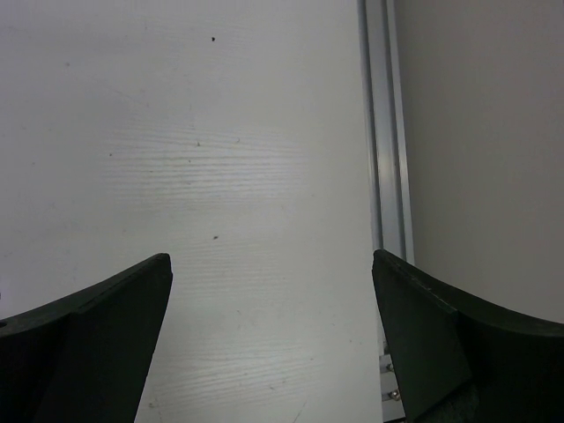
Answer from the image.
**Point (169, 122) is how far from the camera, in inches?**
The camera is separated from point (169, 122) by 12.3 inches.

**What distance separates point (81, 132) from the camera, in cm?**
The range from the camera to point (81, 132) is 28.8 centimeters.

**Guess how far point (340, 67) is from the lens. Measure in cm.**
From the lens, point (340, 67) is about 37.5 centimeters away.

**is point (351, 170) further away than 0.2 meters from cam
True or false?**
true

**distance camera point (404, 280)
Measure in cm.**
Along the camera's viewing axis, point (404, 280) is 11.0 centimeters out.

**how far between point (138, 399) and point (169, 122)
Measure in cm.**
Point (138, 399) and point (169, 122) sit about 25.0 centimeters from each other.

